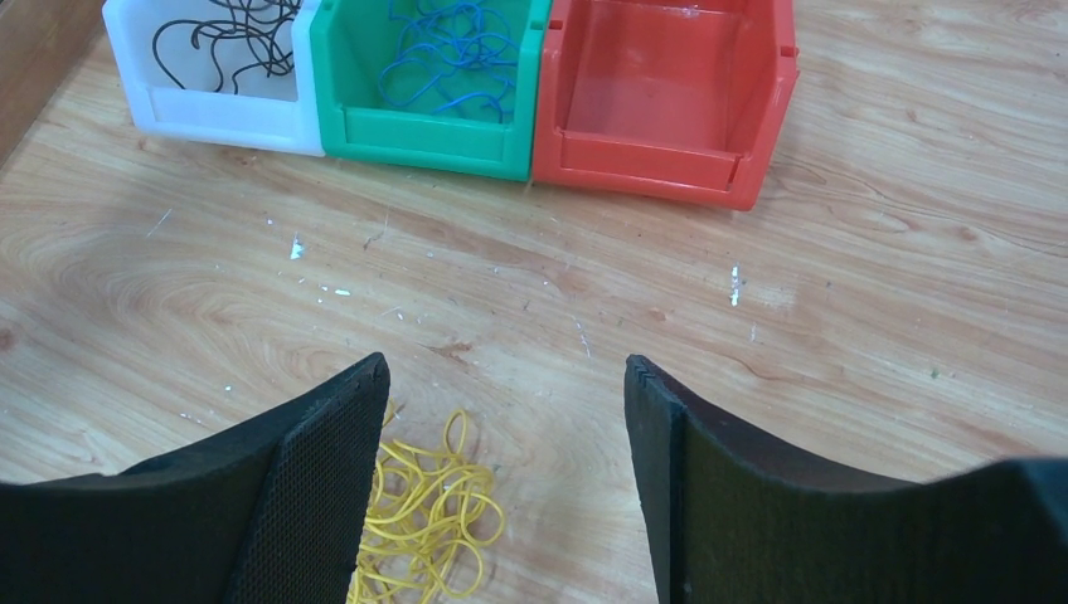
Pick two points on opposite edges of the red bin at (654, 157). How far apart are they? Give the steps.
True size ~ 12.0 cm
Opposite edges: (540, 84), (787, 107)
Size in the image = sqrt((787 - 540)**2 + (107 - 84)**2) = 248 px
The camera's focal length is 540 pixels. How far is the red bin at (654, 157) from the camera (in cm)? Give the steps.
Depth = focal length * true size / size in the image = 540 * 12.0 / 248 = 26.1 cm
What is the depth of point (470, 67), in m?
0.36
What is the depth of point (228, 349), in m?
0.30
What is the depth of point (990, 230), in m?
0.30
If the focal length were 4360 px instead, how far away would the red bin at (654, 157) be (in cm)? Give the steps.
Depth = focal length * true size / size in the image = 4360 * 12.0 / 248 = 211.0 cm
